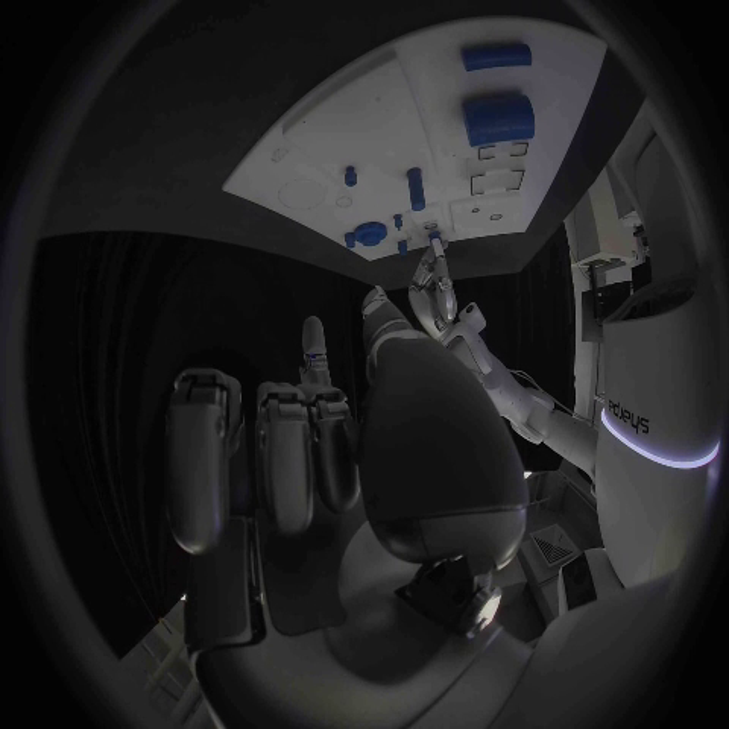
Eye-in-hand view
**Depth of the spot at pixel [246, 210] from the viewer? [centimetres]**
Close to 24.3 cm.

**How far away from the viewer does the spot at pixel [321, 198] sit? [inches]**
Looks like 9.7 in.

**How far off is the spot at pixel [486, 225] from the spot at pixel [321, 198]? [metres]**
The distance is about 0.302 m.

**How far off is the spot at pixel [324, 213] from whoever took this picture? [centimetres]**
The camera is 28.6 cm from the spot at pixel [324, 213].

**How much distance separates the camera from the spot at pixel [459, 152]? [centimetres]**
About 16.6 cm.

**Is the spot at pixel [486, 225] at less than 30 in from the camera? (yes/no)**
yes

